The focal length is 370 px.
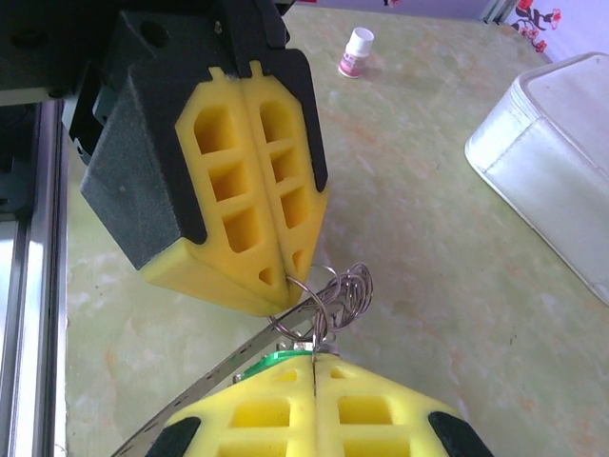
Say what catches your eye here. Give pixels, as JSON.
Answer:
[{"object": "thin silver wire keyring", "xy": [350, 290]}]

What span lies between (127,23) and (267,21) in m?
0.035

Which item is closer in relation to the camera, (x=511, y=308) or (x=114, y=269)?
(x=114, y=269)

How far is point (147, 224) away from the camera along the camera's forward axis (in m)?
0.087

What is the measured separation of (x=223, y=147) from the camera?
0.090m

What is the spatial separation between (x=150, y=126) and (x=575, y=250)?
1.367 feet

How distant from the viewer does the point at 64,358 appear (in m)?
0.229

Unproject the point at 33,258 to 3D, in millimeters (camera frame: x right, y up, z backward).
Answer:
(-191, -20, -256)

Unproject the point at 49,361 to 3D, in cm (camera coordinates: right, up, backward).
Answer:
(-16.0, -8.2, -22.7)

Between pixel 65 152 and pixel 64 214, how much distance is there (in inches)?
2.44

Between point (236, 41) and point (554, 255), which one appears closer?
point (236, 41)

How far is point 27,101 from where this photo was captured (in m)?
0.096

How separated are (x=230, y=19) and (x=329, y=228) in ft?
0.827

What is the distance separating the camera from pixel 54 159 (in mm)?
300

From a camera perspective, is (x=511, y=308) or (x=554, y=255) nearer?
(x=511, y=308)

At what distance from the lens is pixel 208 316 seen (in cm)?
26.3

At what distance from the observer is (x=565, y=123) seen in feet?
1.140

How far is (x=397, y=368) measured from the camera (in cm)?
27.7
